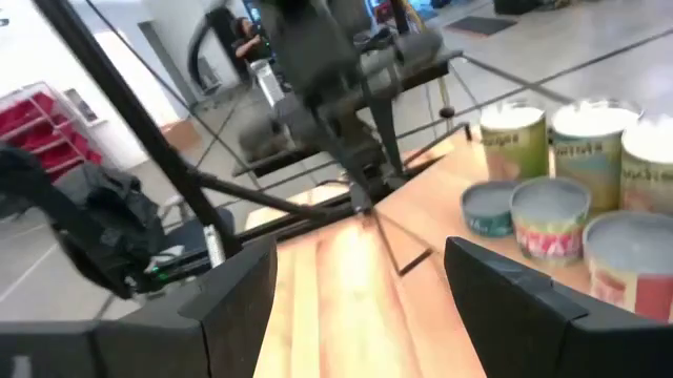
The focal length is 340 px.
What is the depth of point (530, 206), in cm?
32.2
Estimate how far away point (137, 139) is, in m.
0.628
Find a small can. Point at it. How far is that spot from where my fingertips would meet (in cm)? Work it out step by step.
Where the fingertips would meet: at (365, 249), depth ≈ 10.9 cm
Small can: at (648, 138), depth ≈ 27.0 cm
Forward = object depth - fingertip depth = 27.0 - 10.9 = 16.1 cm
Right of the fingertips ≈ 24.4 cm
Down from the fingertips ≈ -6.2 cm
Straight-line distance = √(forward² + right² + down²) = √(16.1² + 24.4² + (-6.2)²) = 29.9 cm
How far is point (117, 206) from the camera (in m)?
1.601
